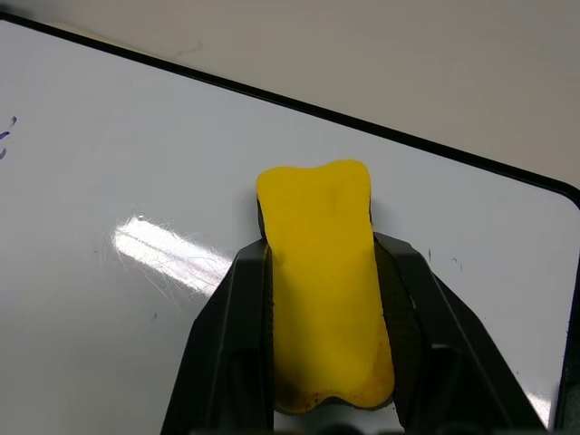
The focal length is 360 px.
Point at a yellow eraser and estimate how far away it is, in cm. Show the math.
Location: (322, 272)
Endpoints: (315, 167), (335, 397)
Span in pixels = sqrt((335 - 315)^2 + (397 - 167)^2) = 231 px
Real span: about 6.1 cm
Distance = focal length * real span / span in pixels = 360 * 6.1 / 231 = 9.5 cm
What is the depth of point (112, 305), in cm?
11.8
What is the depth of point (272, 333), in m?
0.08
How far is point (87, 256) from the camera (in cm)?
12.5
